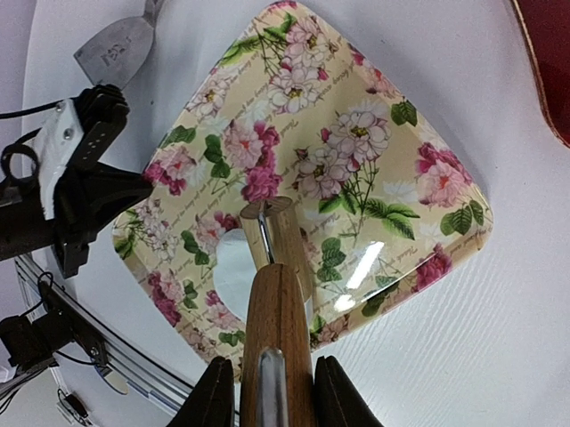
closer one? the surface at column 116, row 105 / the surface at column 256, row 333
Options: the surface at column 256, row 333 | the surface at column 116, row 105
the surface at column 256, row 333
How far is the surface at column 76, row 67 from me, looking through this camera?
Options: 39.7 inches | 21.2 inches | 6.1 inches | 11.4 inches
11.4 inches
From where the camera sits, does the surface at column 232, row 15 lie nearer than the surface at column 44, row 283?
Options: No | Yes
Yes
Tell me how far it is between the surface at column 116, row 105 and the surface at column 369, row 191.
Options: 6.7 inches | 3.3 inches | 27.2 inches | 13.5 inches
6.7 inches
